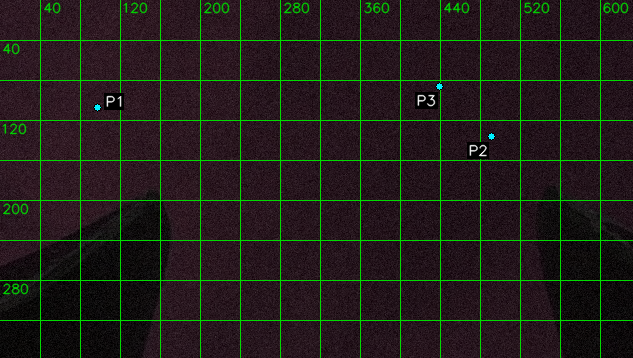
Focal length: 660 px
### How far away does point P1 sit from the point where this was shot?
Around 9.8 in.

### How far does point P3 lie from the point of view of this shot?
Approximately 9.6 in.

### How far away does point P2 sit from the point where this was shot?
That's 9.7 in.

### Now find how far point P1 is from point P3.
I get 5.0 in.

